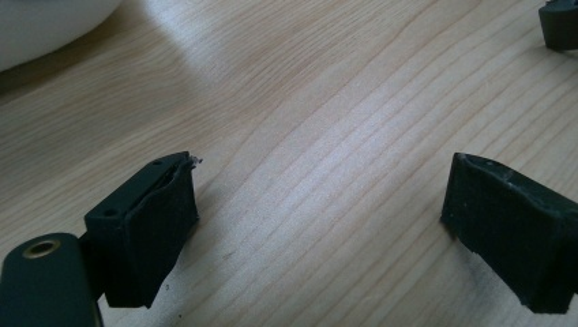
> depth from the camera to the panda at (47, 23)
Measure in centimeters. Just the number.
11.0
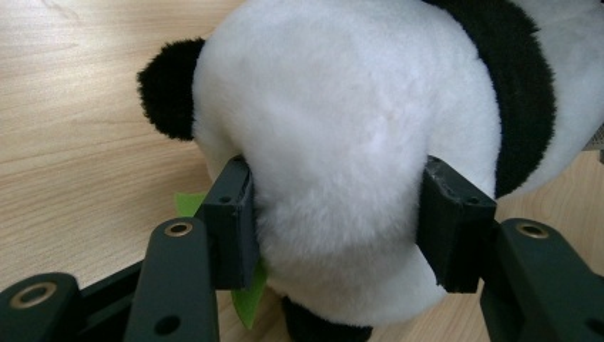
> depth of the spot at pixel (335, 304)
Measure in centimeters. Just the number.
10.8
